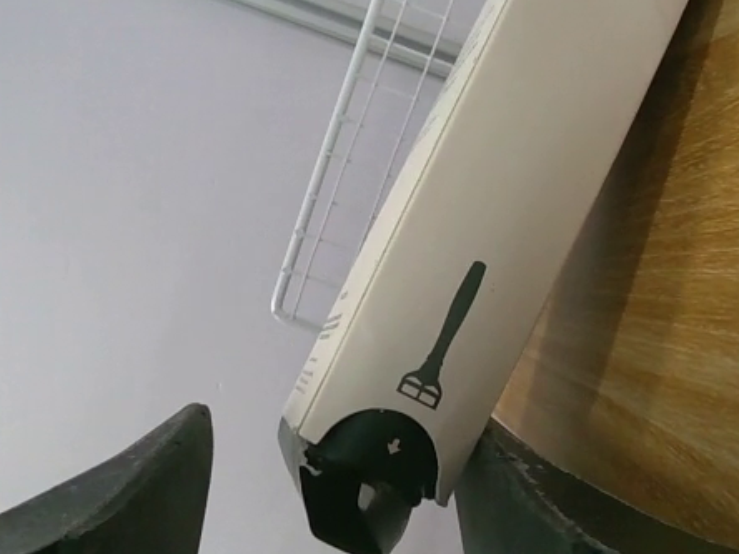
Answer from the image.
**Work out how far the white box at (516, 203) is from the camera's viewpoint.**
The depth is 4.7 in.

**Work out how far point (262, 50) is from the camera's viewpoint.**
The depth is 25.1 in.

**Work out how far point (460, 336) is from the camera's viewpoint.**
The depth is 4.6 in.

